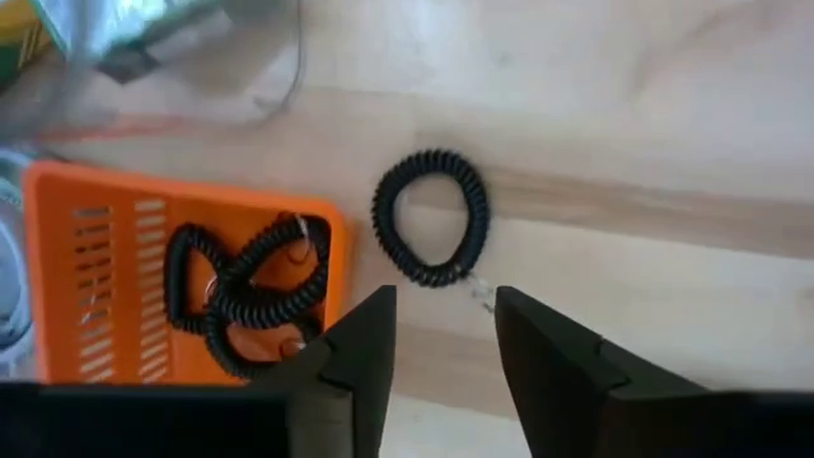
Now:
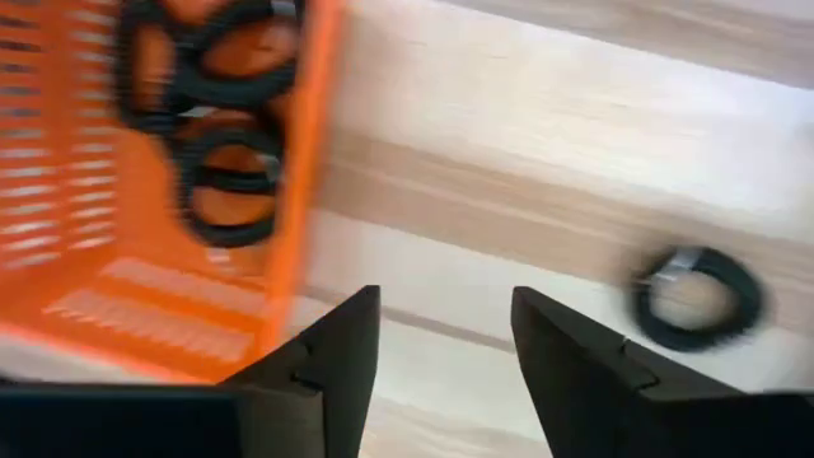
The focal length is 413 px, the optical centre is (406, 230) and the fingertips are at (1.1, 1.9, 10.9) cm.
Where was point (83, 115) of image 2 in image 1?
[147, 321]
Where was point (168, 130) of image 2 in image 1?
[217, 328]
